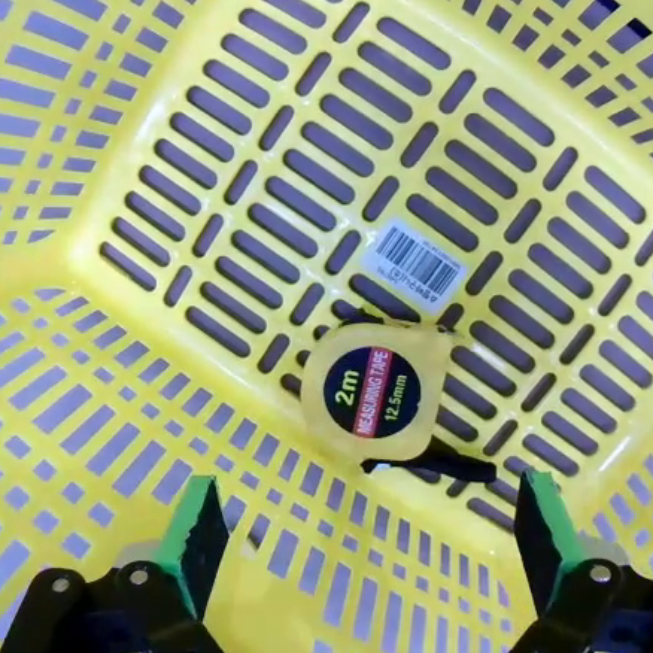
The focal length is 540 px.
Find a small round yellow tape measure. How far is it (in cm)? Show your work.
Position in the image: (376, 389)
Opposite edges: (306, 373), (437, 404)
Size in the image = sqrt((437 - 306)**2 + (404 - 373)**2) = 135 px
True size ~ 5.4 cm
Depth = focal length * true size / size in the image = 540 * 5.4 / 135 = 21.6 cm
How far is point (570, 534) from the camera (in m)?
0.10
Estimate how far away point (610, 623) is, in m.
0.08
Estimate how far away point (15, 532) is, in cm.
12.3
